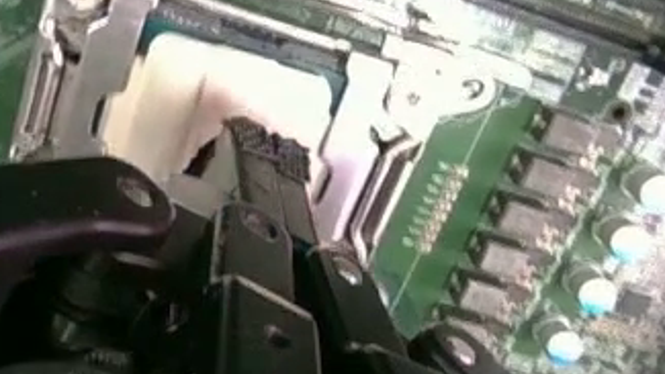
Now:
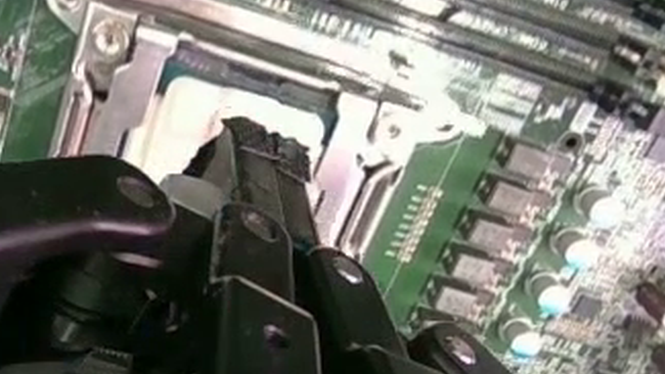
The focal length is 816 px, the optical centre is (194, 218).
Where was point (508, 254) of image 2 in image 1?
[544, 243]
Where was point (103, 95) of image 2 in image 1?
[76, 56]
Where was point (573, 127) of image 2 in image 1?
[622, 95]
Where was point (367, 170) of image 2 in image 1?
[381, 145]
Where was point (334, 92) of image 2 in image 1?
[343, 53]
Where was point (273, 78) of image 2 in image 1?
[272, 36]
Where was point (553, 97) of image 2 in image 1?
[599, 58]
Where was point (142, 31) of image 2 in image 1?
out of view
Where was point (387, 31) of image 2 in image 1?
out of view
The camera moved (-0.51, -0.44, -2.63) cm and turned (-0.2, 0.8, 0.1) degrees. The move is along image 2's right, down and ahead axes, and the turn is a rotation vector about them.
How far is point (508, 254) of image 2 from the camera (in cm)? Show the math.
In image 1: (544, 243)
Lens distortion: small
Without the rotation = (544, 243) rotated by (0.2, -0.8, -0.1) degrees = (531, 239)
Parallax in x = 531 − 508 = 23 px
Pixels from centre = 531 − 194 = 337 px
Depth = (focal length × move right − pixels from centre × move ahead) / parallax = (816 × (-0.51) − 337 × (-2.63)) / 23 = (-416.16 − (-886.31)) / 23 = 470.15 / 23 = 20.4 cm
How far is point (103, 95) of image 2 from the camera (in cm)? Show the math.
In image 1: (76, 56)
Lens distortion: small
Without the rotation = (76, 56) rotated by (0.2, -0.8, -0.1) degrees = (64, 53)
Parallax in y = 53 − 95 = -42 px
Pixels from centre = 53 − 218 = -165 px
Depth = (focal length × move down − pixels from centre × move ahead) / parallax = (816 × (-0.44) − (-165) × (-2.63)) / (-42) = (-359.04 − 433.95) / (-42) = -792.99 / (-42) = 18.9 cm
